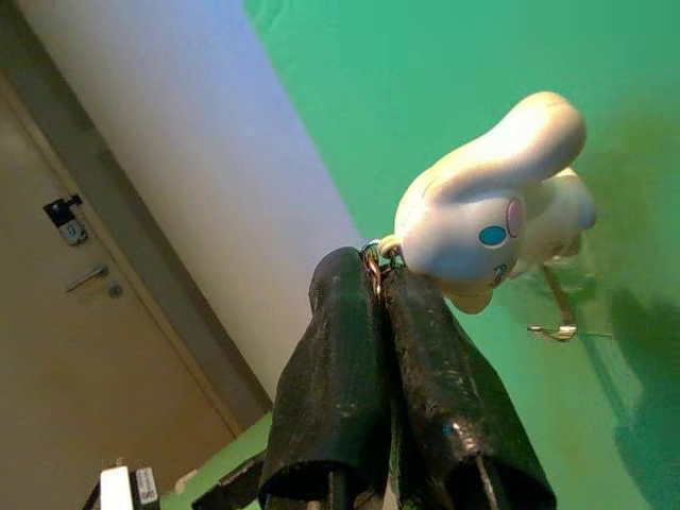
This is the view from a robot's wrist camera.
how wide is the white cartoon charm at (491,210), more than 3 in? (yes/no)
no
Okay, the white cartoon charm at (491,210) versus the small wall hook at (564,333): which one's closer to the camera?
white cartoon charm
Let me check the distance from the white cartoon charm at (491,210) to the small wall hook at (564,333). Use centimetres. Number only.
6
